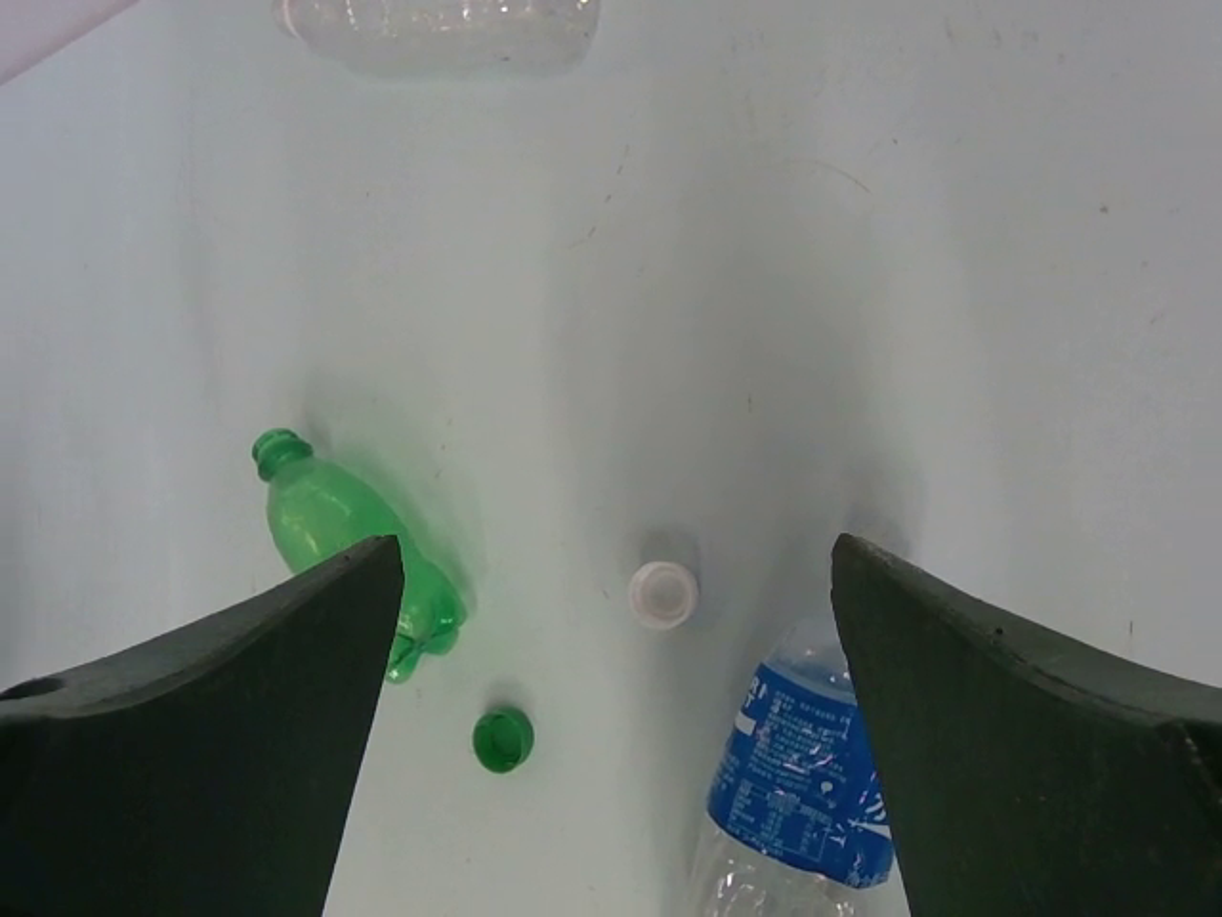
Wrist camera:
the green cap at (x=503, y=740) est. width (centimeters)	3.4
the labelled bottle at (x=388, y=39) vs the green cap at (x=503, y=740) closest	green cap
